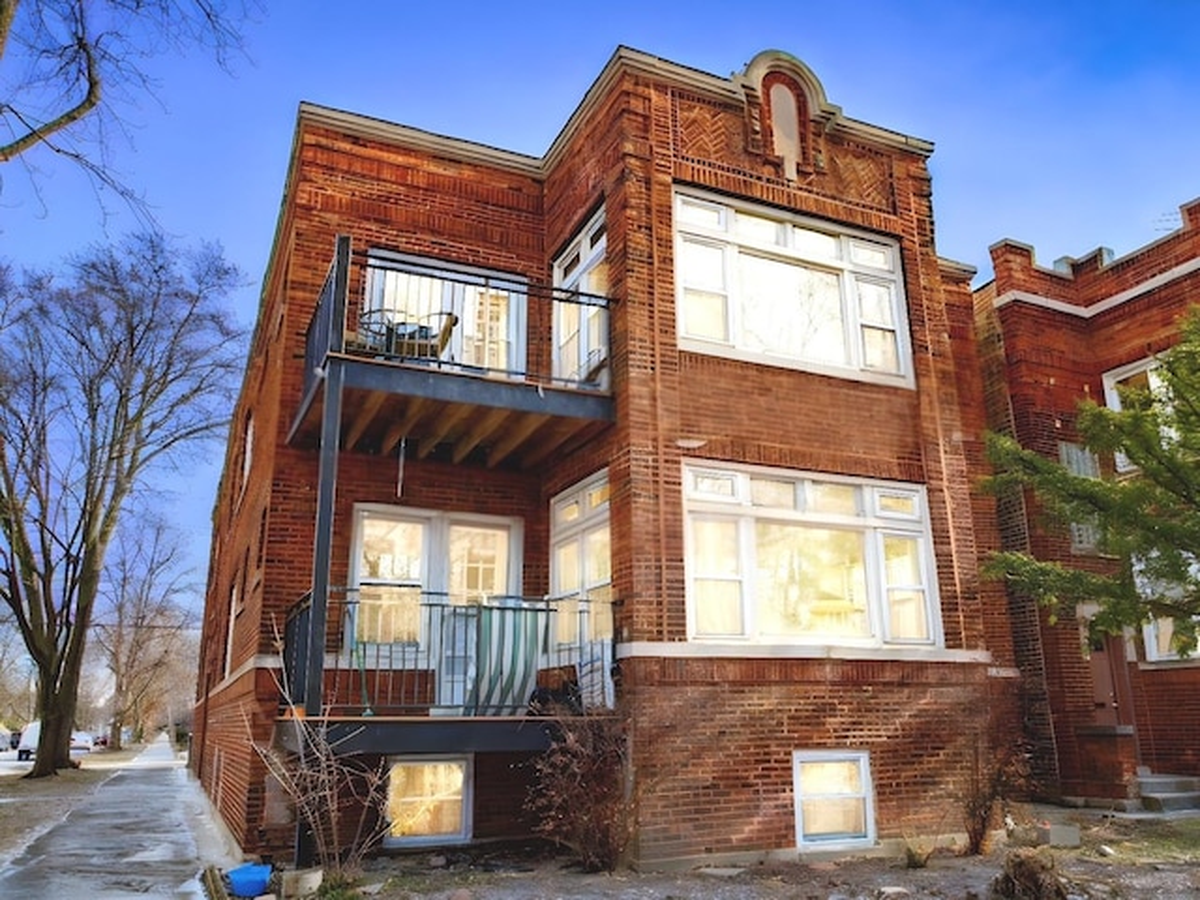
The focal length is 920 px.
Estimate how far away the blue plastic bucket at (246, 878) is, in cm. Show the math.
Edge pixels: (226, 877), (271, 877)
Actual span ≈ 34.7 cm
Apparent span = 271 − 226 = 45 px
Distance = focal length × actual span ÷ apparent span = 920 × 34.7 ÷ 45 = 709.4 cm
